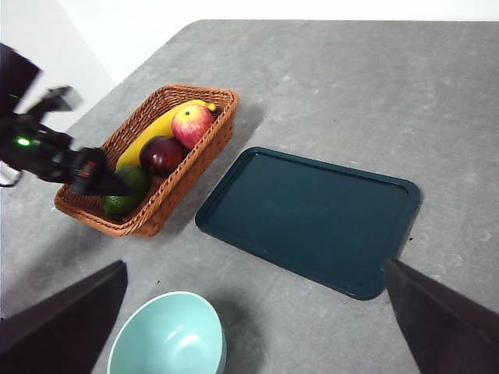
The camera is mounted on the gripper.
Query: Which way, left or right, would I slide the gripper in a photo edit to move it toward the red apple seen at (195, 118)?
a. left b. right
Result: a. left
Query: If this image is rotated 90 degrees clockwise, would the red apple seen at (195, 118) end up below or above the gripper?
a. above b. below
Result: a. above
Query: After mirroring the image left-to-right, is the bowl seen at (174, 334) on the right or left side?
a. left b. right
Result: b. right
